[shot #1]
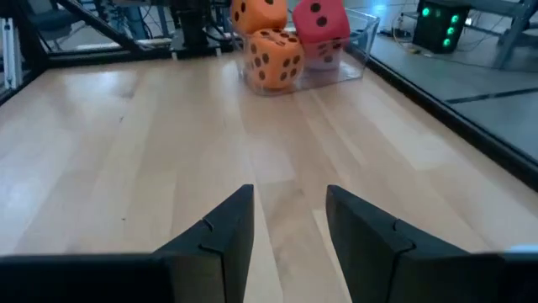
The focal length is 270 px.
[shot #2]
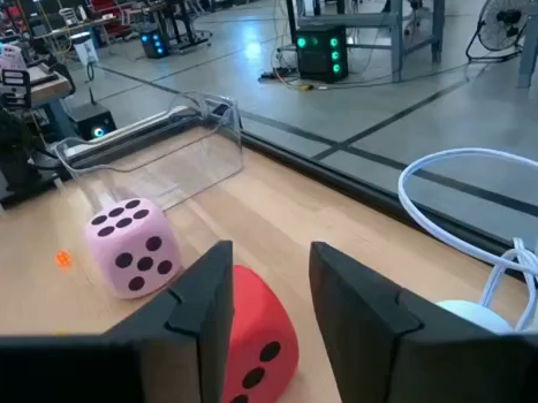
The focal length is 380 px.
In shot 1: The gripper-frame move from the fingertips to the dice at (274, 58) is 0.000 meters to the left, 0.040 meters up and 0.377 meters forward.
